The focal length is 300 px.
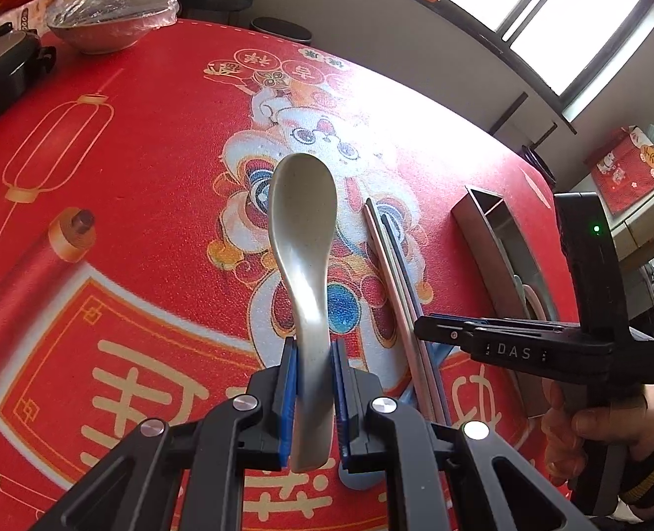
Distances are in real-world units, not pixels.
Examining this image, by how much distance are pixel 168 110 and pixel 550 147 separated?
2.036 m

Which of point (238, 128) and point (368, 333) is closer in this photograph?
point (368, 333)

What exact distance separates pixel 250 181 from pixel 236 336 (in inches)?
5.25

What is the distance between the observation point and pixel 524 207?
0.506 meters

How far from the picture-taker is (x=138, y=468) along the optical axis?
0.048 m

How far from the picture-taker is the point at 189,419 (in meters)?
0.145

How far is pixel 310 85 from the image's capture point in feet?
1.250

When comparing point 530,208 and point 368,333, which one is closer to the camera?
point 368,333

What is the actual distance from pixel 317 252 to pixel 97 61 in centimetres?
41.5

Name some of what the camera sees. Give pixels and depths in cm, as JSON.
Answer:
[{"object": "red mat", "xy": [143, 176], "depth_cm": 20.5}]

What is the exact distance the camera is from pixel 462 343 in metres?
0.179

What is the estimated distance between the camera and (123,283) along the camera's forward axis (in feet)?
0.537

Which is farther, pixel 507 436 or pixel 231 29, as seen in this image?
pixel 231 29

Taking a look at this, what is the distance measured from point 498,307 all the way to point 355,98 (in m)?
0.350

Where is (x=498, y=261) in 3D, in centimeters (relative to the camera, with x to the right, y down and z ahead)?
(18.7, -0.5, 29.5)

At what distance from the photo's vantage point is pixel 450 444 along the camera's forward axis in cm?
6.7

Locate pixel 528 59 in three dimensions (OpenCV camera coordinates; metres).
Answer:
(1.115, -1.117, 1.093)

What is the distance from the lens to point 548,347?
11.7 cm
